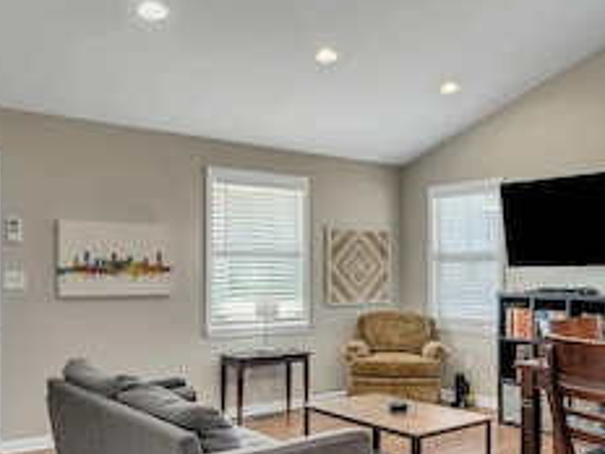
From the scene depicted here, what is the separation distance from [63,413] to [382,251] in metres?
4.02

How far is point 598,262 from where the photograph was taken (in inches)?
218

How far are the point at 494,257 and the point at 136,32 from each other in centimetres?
341

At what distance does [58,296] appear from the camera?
231 inches

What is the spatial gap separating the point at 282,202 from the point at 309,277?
2.33ft

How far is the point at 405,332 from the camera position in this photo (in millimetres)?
7020

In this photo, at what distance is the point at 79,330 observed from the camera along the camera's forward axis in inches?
234

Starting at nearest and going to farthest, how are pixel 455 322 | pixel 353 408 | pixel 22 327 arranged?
pixel 353 408 → pixel 22 327 → pixel 455 322

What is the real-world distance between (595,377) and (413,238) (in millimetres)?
5123

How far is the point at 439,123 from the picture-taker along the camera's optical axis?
22.2 ft

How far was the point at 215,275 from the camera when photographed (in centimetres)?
659

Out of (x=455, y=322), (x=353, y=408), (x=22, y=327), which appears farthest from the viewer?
(x=455, y=322)

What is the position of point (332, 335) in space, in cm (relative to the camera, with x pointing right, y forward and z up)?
(31, 719, -100)

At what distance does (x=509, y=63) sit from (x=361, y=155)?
190 cm

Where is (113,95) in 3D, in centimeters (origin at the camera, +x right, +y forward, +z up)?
(-124, 573, 88)

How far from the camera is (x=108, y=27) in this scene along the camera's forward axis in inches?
194

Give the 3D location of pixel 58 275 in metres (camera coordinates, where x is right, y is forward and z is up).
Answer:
(-1.65, 5.86, -0.36)

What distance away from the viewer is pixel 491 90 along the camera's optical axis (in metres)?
6.22

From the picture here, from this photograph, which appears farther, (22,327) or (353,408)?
(22,327)

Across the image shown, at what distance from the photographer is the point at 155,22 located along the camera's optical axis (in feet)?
16.0

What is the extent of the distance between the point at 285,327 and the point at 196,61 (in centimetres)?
255
